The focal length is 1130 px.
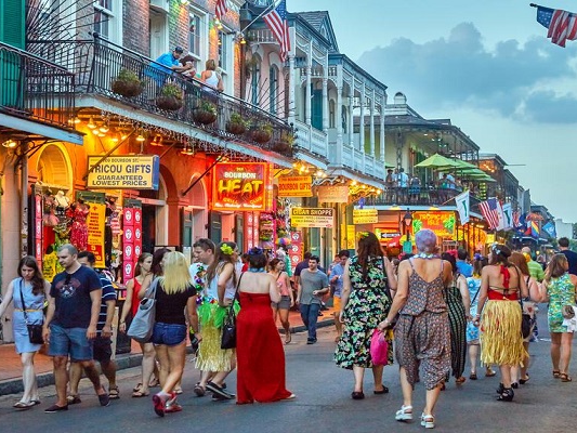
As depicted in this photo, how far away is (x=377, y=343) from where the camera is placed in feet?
36.2

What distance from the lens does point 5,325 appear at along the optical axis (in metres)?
18.8

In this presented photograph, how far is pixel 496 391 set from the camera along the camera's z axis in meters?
12.9

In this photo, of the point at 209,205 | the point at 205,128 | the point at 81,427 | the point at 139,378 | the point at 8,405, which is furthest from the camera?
the point at 209,205

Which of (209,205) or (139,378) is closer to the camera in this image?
(139,378)

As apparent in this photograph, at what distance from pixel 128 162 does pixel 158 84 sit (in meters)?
1.86

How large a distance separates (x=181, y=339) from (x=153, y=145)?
13.2 metres

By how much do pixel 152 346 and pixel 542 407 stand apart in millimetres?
4265

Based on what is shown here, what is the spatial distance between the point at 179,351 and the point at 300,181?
2129cm

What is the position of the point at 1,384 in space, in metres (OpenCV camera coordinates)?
(-3.34, 1.96, 13.20)

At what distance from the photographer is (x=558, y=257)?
1434 cm

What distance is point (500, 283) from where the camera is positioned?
40.8ft

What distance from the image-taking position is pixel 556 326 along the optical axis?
13955 mm

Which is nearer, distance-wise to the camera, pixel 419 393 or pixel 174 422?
pixel 174 422

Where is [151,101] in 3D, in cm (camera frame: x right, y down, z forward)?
(-254, -213, 2097)

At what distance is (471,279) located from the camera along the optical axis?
50.3ft

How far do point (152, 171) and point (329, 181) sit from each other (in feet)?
57.4

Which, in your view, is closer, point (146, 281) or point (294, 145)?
point (146, 281)

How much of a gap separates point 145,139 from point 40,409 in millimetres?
11922

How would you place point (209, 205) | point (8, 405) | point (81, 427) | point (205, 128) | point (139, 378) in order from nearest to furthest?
point (81, 427) → point (8, 405) → point (139, 378) → point (205, 128) → point (209, 205)

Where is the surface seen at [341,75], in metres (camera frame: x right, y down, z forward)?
(1.70, -4.52, 36.31)

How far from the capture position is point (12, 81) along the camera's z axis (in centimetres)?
1747

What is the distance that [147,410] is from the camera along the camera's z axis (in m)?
11.4
